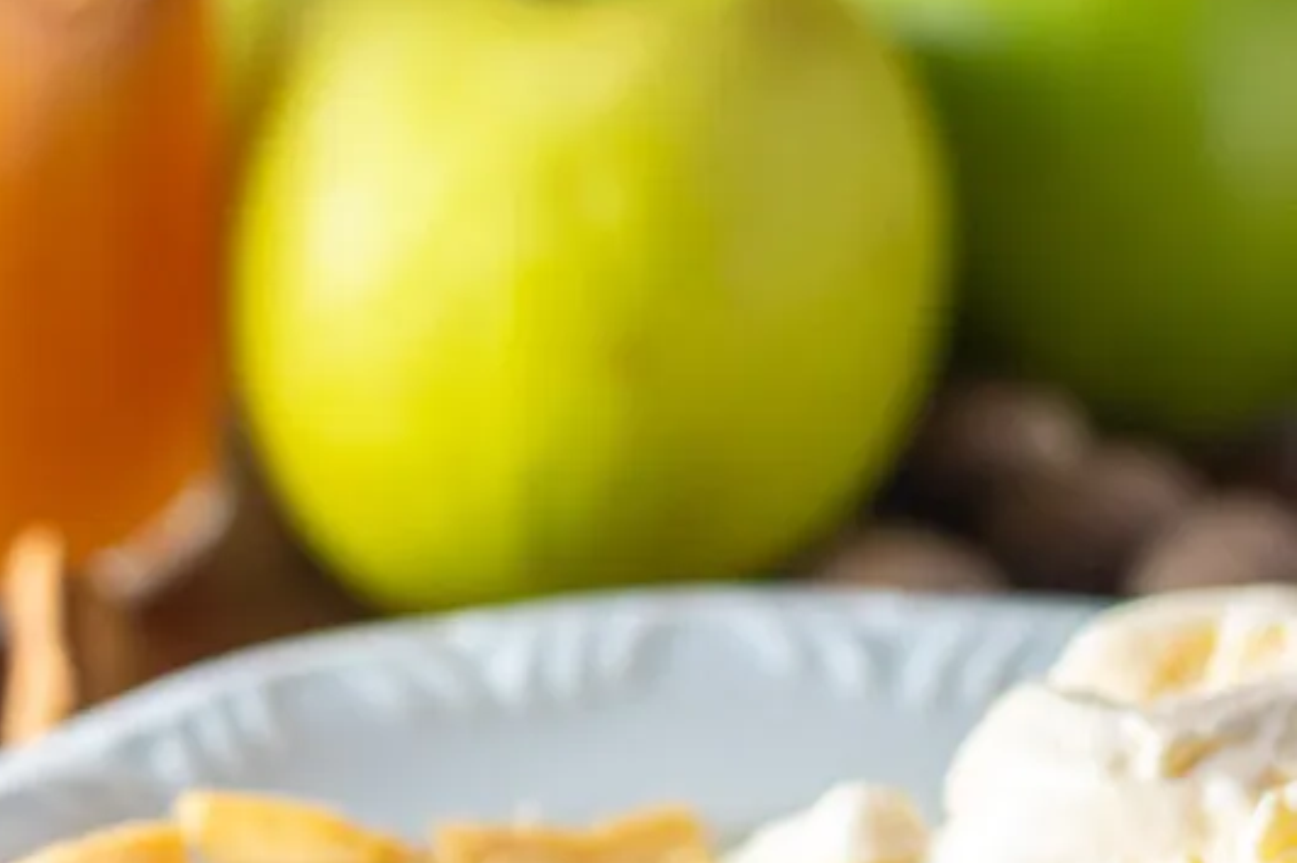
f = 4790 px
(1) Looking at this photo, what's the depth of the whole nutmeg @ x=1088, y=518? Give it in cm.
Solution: ~52.8 centimeters
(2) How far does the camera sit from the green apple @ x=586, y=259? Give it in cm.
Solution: ~49.8 centimeters
